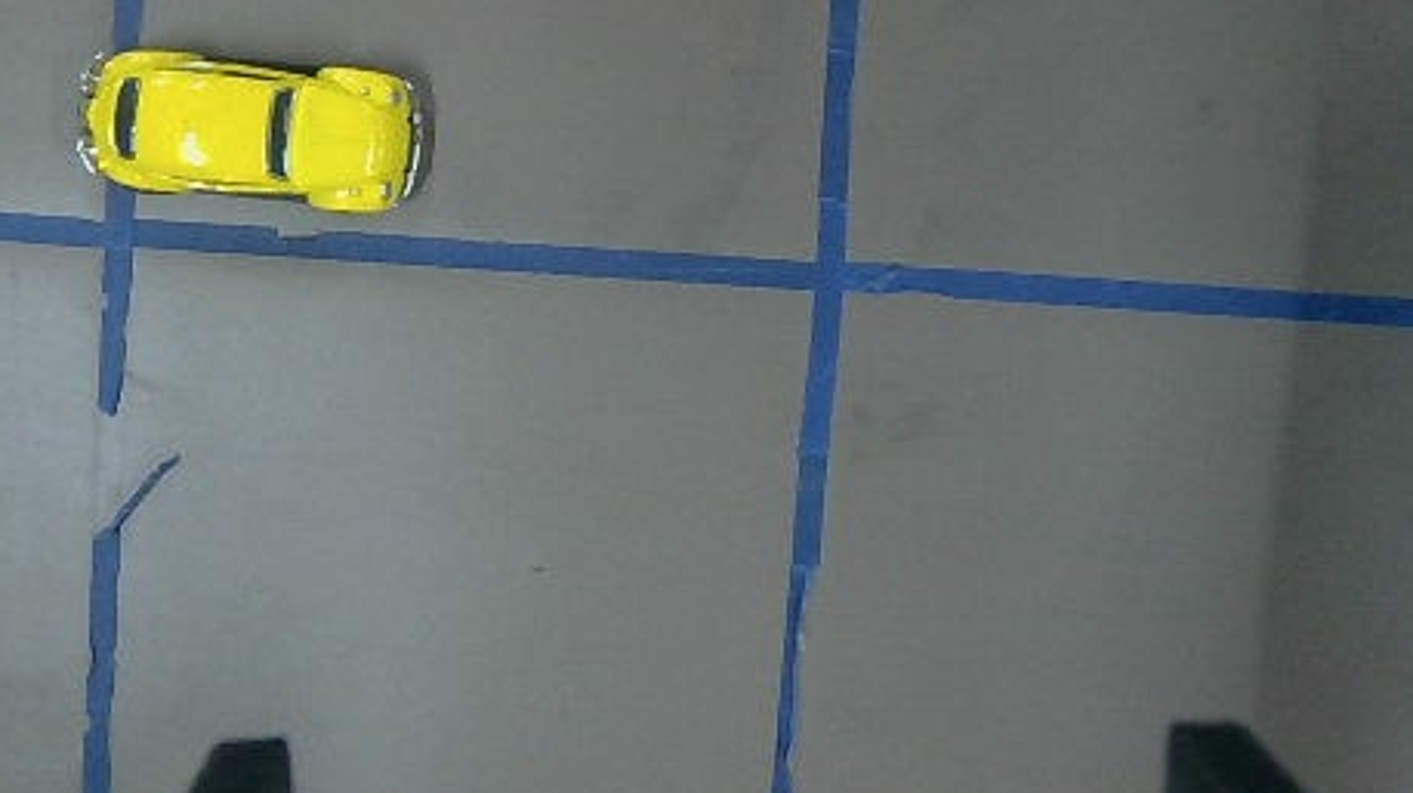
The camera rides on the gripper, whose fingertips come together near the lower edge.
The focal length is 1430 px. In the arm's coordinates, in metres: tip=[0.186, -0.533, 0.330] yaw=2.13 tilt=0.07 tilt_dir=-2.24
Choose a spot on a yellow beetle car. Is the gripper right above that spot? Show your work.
Yellow beetle car: pixel (171, 121)
Going straight down, the gripper lands at: (677, 385)
Gap right in the picture ≈ -0.162 m
Gap up in the picture ≈ 0.093 m
Picture right, in the arm's axes = (cos(yaw), sin(yaw)) = (cos(2.13), sin(2.13)) = (-0.531, 0.848)
Picture up, in the arm's axes = (-sin(yaw), cos(yaw)) = (-0.848, -0.531)
Move = gap right · picture right + gap up · picture up = -0.162 · (-0.531, 0.848) + 0.093 · (-0.848, -0.531) = (0.007, -0.187) m
Target = tip + move = (0.186, -0.533) + (0.007, -0.187) = (0.193, -0.720) m
Length of the move = √(0.007² + (-0.187)²) = 0.187 m
Lined up (within 0.02 m)? 0.187 ≥ 0.02, so no
